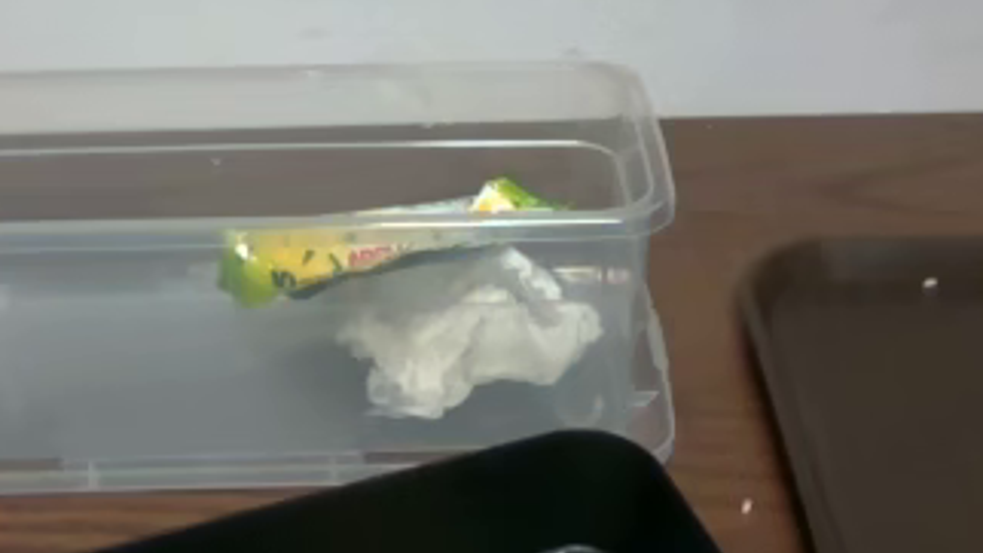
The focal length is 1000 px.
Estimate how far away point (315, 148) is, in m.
0.418
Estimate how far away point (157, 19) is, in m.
0.564
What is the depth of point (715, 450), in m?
0.357
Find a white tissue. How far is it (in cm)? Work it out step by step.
Pixel: (456, 322)
Endpoints: (357, 357), (574, 303)
Size in pixels = √((574 − 357)² + (357 − 303)²) = 224 px
Physical size ≈ 7.6 cm
Depth = focal length × physical size / size in pixels = 1000 × 7.6 / 224 = 33.9 cm
